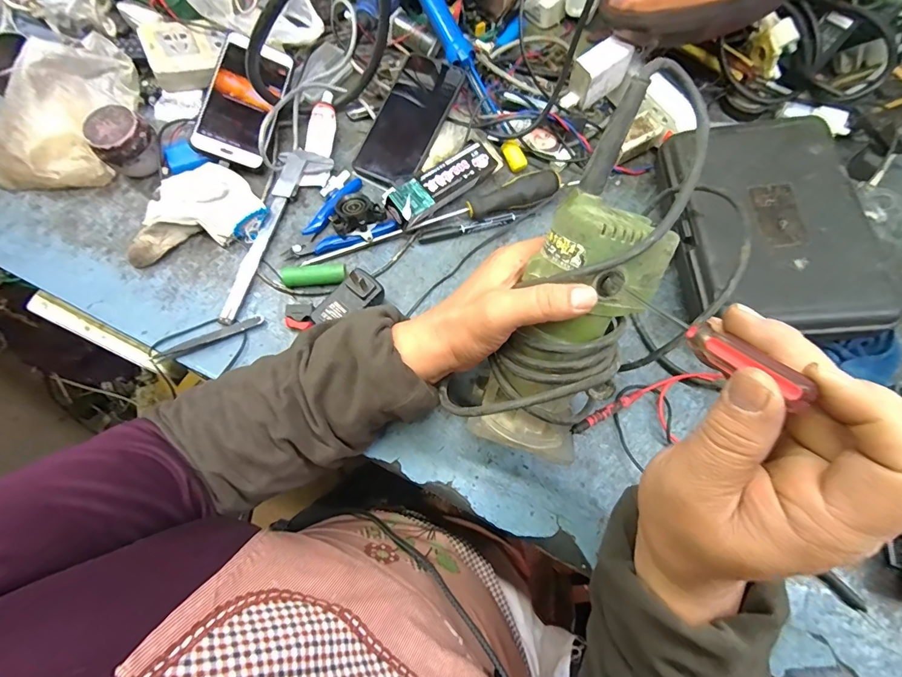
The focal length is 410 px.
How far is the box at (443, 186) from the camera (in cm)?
46.0
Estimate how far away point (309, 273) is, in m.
0.42
